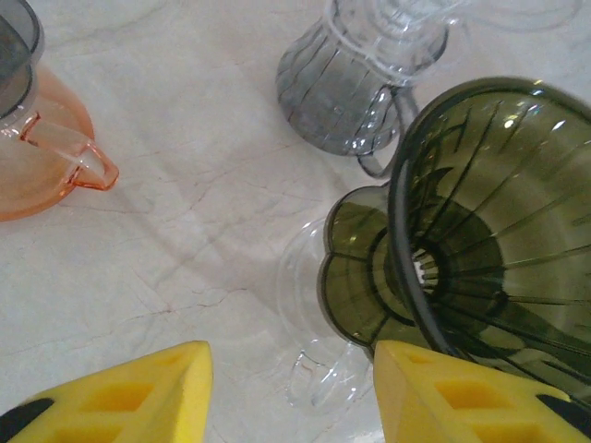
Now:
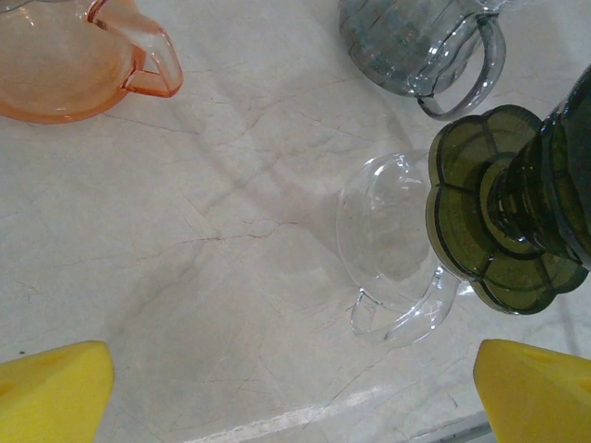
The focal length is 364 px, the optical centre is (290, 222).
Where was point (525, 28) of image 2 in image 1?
[469, 75]
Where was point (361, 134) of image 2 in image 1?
[307, 195]
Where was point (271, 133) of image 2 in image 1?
[217, 204]
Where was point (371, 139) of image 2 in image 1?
[318, 199]
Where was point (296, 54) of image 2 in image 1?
[240, 127]
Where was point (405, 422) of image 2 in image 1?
out of view
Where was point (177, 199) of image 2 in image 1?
[128, 277]
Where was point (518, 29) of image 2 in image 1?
[461, 76]
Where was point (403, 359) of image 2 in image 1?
[362, 416]
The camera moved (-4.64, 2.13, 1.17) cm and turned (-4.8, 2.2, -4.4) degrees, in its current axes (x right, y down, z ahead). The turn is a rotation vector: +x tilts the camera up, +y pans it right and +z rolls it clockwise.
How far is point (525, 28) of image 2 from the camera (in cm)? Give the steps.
In image 1: (469, 75)
Lens distortion: small
With the camera's turn undone = (469, 75) rotated by (4.8, -2.2, 4.4) degrees = (470, 56)
Disparity in x = 470 - 525 = -55 px
Pixels from centre = 470 - 290 = 180 px
Depth = (focal length * move right - pixels from centre * move ahead) / disparity = (364 * (-4.64) - 180 * 1.17) / (-55) = (-1688.96 - 210.6) / (-55) = -1899.56 / (-55) = 34.5 cm
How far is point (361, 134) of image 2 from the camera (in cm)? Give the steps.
In image 1: (307, 195)
Lens distortion: small
With the camera's turn undone = (307, 195) rotated by (4.8, -2.2, 4.4) degrees = (296, 165)
Disparity in x = 296 - 361 = -65 px
Pixels from centre = 296 - 290 = 6 px
Depth = (focal length * move right - pixels from centre * move ahead) / disparity = (364 * (-4.64) - 6 * 1.17) / (-65) = (-1688.96 - 7.02) / (-65) = -1695.98 / (-65) = 26.1 cm
